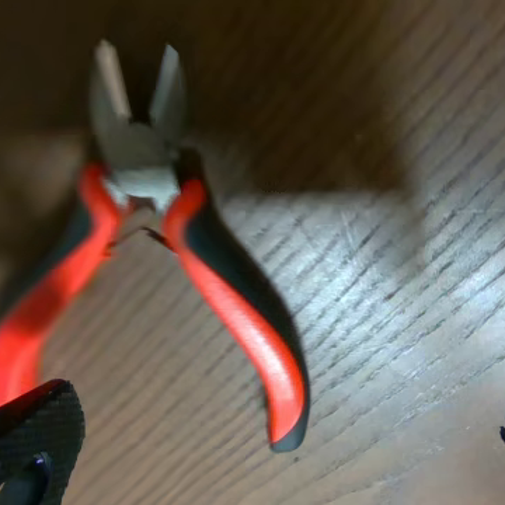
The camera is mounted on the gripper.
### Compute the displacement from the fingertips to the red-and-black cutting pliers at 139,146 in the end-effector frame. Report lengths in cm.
2.9 cm left, then 5.2 cm up, then 1.8 cm forward

